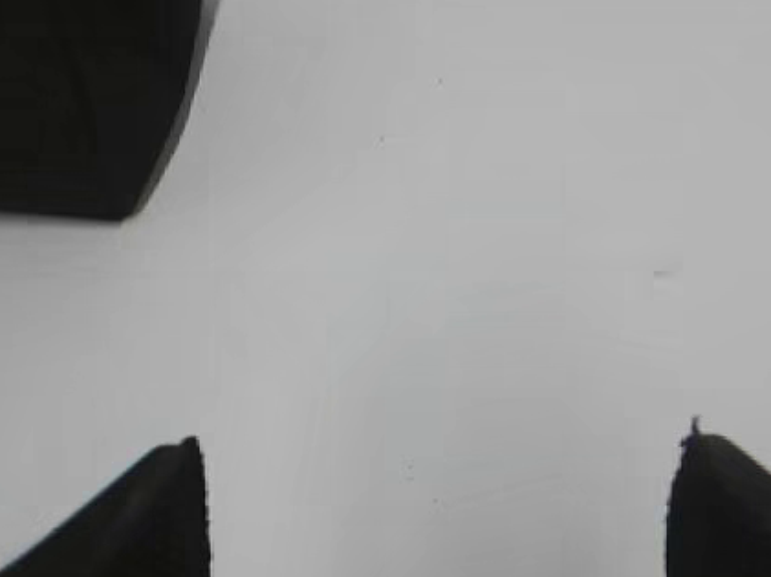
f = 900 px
### what's the forward distance to the black bag at (30, 68) from the fingertips along the gripper's axis
Roughly 24.0 cm.

### In the wrist camera image, does the gripper need to move up or down to point straight at the black bag at (30, 68)?
Up.

